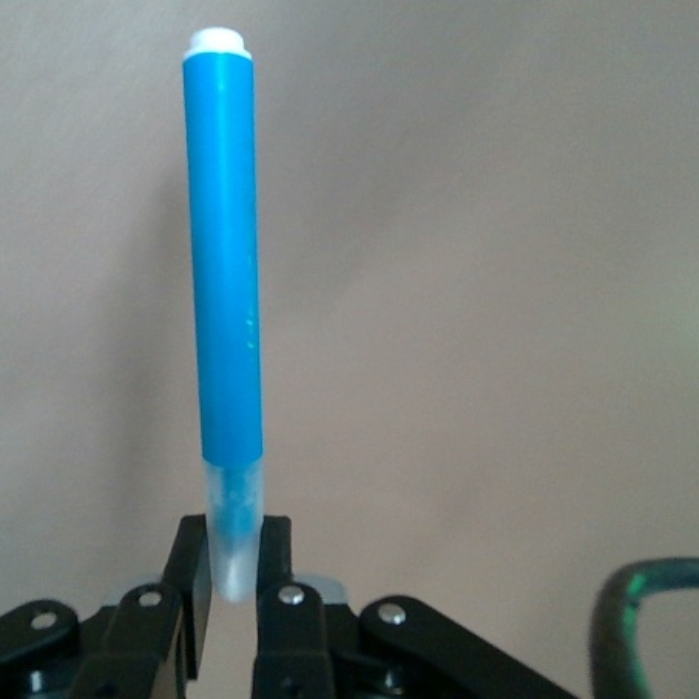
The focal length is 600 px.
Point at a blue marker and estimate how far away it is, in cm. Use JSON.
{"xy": [222, 267], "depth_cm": 12.7}
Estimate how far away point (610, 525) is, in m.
0.363
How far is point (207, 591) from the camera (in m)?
0.145
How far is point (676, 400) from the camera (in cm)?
35.7
